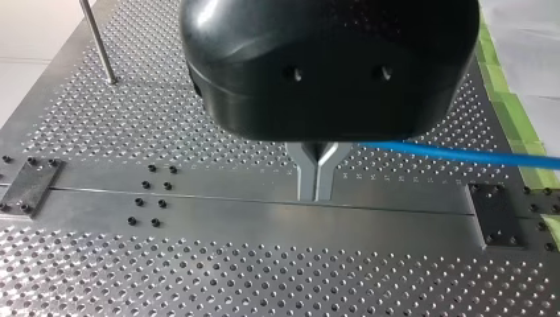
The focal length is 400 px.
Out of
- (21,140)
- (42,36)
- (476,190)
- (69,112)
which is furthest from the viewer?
(42,36)

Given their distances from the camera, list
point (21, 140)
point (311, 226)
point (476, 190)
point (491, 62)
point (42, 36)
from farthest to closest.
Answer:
1. point (42, 36)
2. point (491, 62)
3. point (21, 140)
4. point (476, 190)
5. point (311, 226)

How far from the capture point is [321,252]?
1.623 feet

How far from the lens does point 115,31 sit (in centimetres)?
81.0

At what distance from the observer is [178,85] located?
2.305 ft

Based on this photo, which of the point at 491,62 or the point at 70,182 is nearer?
the point at 70,182

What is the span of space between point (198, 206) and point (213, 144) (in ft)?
0.38

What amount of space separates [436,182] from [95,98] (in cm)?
56.0

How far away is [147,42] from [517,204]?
69.7 cm

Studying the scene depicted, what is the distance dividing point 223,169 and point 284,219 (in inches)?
4.83

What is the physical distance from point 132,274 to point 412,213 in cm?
36.0

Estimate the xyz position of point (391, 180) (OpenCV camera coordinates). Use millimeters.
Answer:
(152, 13, 572)

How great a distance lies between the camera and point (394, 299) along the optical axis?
17.99 inches

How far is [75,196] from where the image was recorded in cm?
54.3

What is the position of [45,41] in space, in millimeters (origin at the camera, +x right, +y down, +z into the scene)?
(-1041, -564, 1751)

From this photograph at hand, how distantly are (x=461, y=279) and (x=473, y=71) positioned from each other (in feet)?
1.42

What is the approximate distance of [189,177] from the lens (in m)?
0.57

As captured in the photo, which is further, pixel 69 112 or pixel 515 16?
pixel 515 16

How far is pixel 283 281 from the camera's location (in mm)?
468

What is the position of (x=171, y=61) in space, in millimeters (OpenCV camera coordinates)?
(-211, -204, 747)

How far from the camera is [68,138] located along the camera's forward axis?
2.015 feet

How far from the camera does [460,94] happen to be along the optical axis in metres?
0.70

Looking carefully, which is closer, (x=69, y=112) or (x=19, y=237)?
(x=19, y=237)
